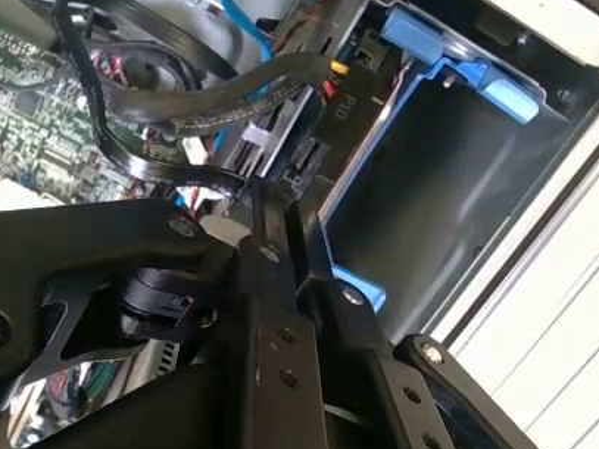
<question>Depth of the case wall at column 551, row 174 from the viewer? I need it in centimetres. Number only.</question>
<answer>16.4</answer>
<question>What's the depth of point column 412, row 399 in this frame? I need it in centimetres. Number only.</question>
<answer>9.8</answer>
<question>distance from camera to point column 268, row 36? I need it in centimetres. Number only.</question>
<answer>21.2</answer>
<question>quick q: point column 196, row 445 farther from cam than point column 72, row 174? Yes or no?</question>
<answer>No</answer>
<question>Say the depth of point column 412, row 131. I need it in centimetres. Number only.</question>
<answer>28.9</answer>
